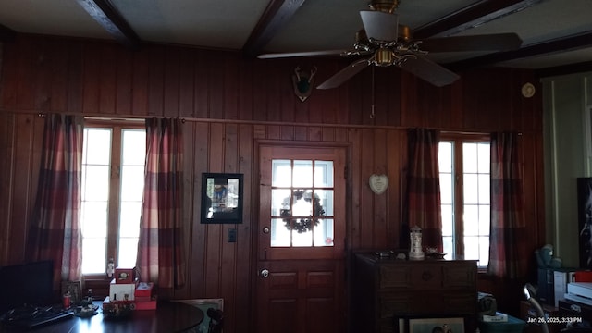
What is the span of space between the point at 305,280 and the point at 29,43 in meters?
3.05

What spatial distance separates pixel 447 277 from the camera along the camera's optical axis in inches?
137

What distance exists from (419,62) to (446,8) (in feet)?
2.31

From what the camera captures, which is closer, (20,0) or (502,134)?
(20,0)

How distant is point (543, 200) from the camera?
4.37m

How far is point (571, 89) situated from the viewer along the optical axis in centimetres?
428

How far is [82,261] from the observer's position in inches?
140

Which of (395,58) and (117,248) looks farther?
(117,248)

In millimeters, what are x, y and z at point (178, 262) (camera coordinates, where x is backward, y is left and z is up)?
(-3600, 971, -794)

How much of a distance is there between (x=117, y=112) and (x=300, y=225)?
1852mm

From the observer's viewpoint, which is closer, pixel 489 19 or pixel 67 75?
pixel 489 19

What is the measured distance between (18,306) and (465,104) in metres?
4.12

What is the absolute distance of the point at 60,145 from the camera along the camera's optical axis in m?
3.48

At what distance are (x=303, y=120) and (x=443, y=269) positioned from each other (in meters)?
1.74

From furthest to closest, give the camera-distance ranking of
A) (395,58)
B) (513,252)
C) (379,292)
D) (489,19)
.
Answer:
(513,252) > (379,292) > (489,19) > (395,58)

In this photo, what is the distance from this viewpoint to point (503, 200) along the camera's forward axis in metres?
4.16

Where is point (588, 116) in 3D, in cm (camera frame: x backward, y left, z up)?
(-412, -278, 48)

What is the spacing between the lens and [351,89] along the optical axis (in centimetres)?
407

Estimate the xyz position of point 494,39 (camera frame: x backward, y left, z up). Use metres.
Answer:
(-2.13, -0.97, 0.62)

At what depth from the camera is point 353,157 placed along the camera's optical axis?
13.3ft

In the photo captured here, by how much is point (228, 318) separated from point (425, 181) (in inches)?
85.1

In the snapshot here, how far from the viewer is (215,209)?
3.77m

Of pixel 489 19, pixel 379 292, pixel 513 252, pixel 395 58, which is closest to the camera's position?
pixel 395 58
